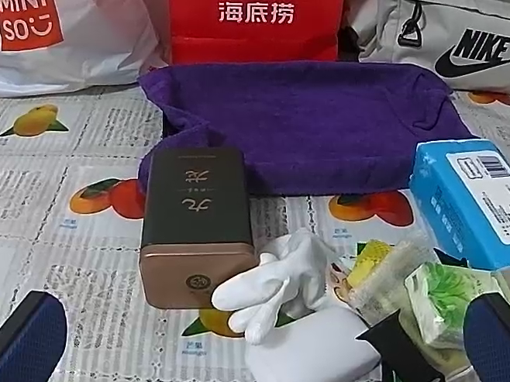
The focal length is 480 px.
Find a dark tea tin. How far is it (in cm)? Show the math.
Location: (198, 219)
Endpoints: (143, 224), (252, 232)
Size in the image = sqrt((252 - 143)^2 + (232 - 224)^2) = 109 px
Actual size: about 7.8 cm
Depth = focal length * actual size / size in the image = 480 * 7.8 / 109 = 34.3 cm
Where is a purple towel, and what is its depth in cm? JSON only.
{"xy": [298, 126], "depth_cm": 54.3}
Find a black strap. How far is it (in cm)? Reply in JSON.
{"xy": [411, 366], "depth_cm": 27.8}
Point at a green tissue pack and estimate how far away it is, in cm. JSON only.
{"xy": [446, 297], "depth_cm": 27.2}
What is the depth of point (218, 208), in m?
0.348
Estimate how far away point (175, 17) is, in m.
0.594
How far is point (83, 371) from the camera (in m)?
0.292
